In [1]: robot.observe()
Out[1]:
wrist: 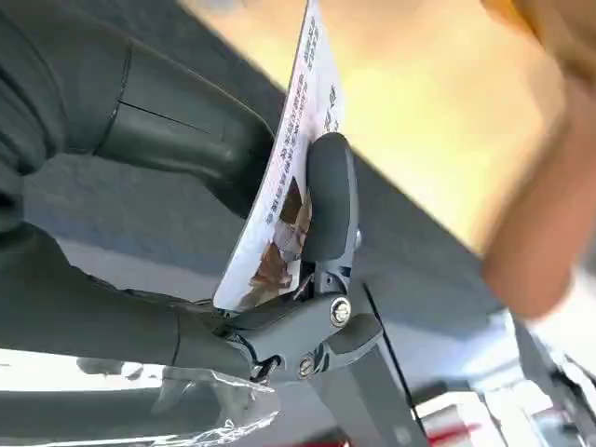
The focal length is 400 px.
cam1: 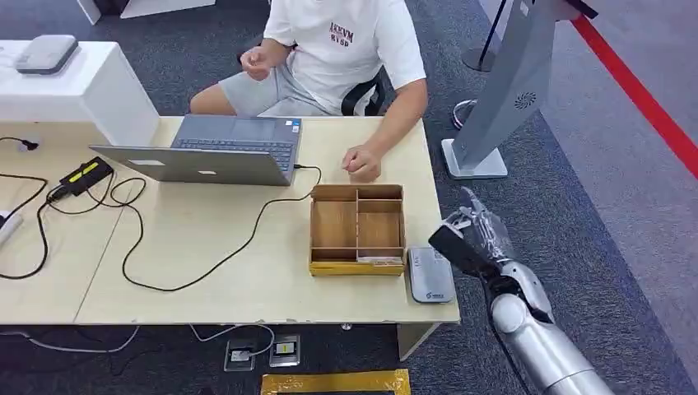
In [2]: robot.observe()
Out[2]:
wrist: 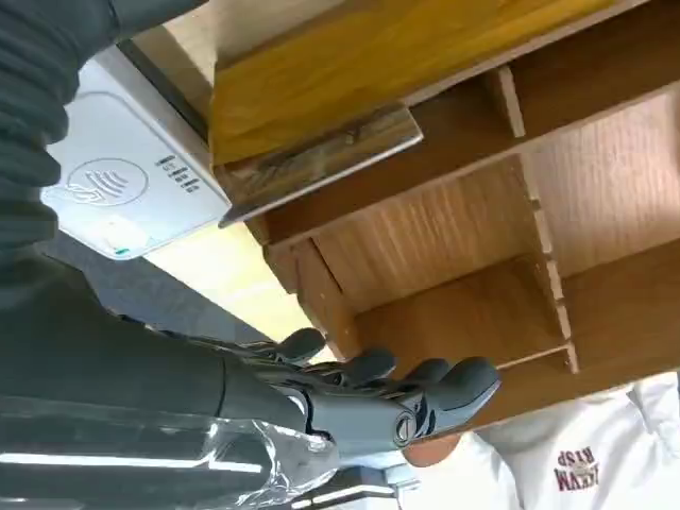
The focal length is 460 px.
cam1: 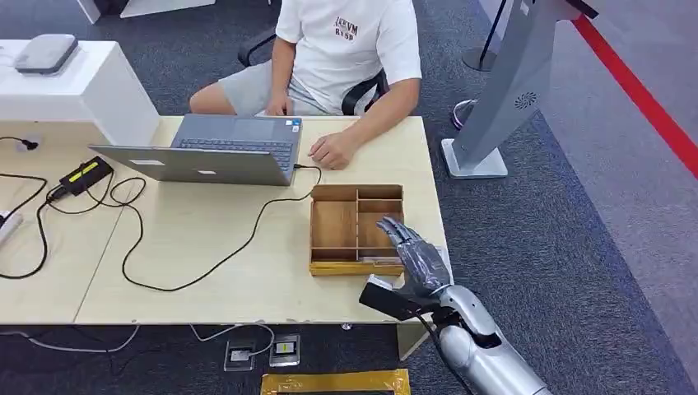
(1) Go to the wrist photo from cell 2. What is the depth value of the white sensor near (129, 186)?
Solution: 8.5 inches
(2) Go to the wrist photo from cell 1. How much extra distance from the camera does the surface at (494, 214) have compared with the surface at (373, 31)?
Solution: 8.4 inches
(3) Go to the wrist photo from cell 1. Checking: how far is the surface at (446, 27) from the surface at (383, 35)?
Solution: 1.7 inches
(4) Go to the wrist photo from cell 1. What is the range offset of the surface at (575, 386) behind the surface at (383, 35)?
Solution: 55.9 inches
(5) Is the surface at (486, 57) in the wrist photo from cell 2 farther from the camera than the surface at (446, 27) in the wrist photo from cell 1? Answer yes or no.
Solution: No
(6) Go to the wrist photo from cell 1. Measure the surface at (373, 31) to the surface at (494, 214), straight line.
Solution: 11.8 inches
